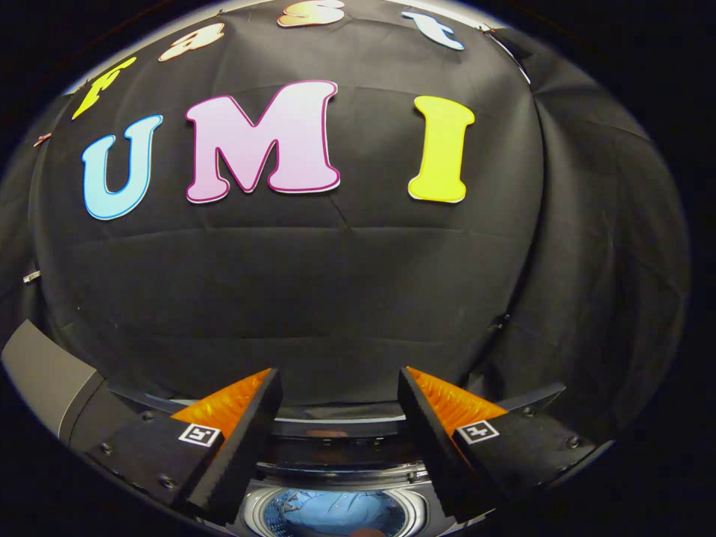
1.1 metres: is the spot at (289, 209) farther than that from the camera? (Y/N)

N

Which sits closer to the camera, the spot at (518, 349) or the spot at (204, 276), in this frame? Reply in plain English.

The spot at (204, 276), I think.

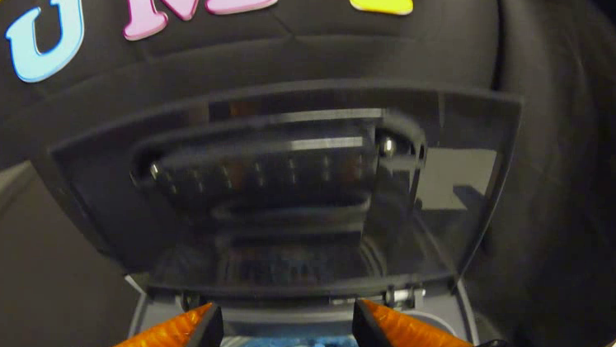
0.5 metres: is the spot at (136, 321) farther than that from the camera? (Y/N)

N

Which sits closer to the camera, the spot at (487, 53) or the spot at (194, 8), in this frame? Reply in plain English.

The spot at (194, 8), I think.

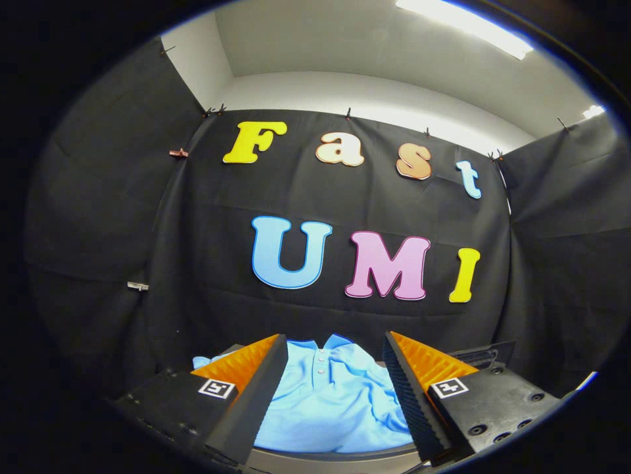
2.3 metres: is the spot at (265, 168) farther than that from the camera? (Y/N)

N

Which sits closer to the camera, the spot at (337, 286) or the spot at (424, 148), in this frame? Reply in plain English.

The spot at (337, 286), I think.

